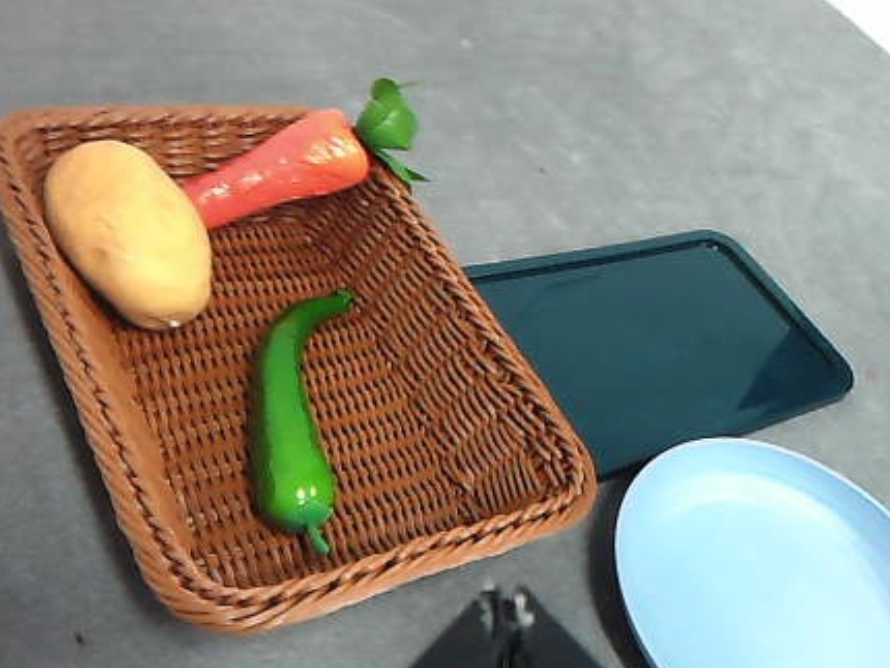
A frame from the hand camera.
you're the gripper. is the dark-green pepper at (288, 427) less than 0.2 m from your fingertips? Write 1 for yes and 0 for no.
0
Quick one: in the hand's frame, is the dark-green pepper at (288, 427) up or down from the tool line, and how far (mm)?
The TCP, moving up or down in the tool frame to center on the dark-green pepper at (288, 427), needs to go 69 mm down.
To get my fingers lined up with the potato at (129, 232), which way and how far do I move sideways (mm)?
163 mm left, approximately.
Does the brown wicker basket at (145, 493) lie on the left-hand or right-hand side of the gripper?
That's left.
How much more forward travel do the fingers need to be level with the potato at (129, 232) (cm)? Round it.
Roughly 30 cm ahead of the tips.
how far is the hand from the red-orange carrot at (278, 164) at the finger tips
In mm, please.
Around 406 mm to the red-orange carrot at (278, 164).
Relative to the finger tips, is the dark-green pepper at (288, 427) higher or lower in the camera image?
In the camera image, the dark-green pepper at (288, 427) appears higher than the finger tips.
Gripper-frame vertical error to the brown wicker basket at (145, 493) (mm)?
In the tool frame, the vertical correction needed to align with the brown wicker basket at (145, 493) is 69 mm down.
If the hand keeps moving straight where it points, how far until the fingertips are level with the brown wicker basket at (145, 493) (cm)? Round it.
The brown wicker basket at (145, 493) is 20 cm ahead.
